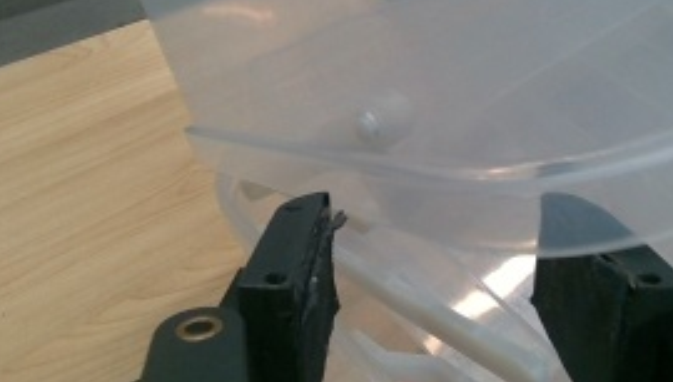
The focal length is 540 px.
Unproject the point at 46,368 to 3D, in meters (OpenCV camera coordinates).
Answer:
(-0.138, 0.085, 0.267)

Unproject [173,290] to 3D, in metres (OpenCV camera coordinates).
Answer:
(-0.086, 0.054, 0.296)

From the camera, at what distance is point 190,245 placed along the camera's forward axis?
0.315 m

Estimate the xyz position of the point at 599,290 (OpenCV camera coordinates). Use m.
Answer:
(0.039, 0.015, 0.077)

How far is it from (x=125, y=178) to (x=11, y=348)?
0.116m

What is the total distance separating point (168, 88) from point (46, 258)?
5.97 inches

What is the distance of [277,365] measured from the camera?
0.246 ft

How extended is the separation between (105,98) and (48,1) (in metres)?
1.377

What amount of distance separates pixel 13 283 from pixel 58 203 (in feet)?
0.180

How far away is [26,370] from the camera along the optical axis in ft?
0.875

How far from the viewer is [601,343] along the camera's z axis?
76 mm

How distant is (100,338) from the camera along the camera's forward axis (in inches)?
10.93

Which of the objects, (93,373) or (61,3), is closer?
(93,373)

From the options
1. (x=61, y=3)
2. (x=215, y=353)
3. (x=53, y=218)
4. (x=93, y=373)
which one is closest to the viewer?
(x=215, y=353)

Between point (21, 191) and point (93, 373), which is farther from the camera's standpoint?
point (21, 191)

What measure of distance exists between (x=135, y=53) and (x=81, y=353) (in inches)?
9.65

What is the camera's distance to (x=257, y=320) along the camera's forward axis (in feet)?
0.241

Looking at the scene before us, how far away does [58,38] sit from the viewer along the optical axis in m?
1.431

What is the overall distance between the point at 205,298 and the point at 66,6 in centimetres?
150.4

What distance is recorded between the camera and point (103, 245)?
1.031 feet

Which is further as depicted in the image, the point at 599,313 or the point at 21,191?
the point at 21,191

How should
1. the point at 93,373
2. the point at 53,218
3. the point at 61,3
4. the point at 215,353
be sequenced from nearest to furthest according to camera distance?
1. the point at 215,353
2. the point at 93,373
3. the point at 53,218
4. the point at 61,3

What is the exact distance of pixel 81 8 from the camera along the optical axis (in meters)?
1.524
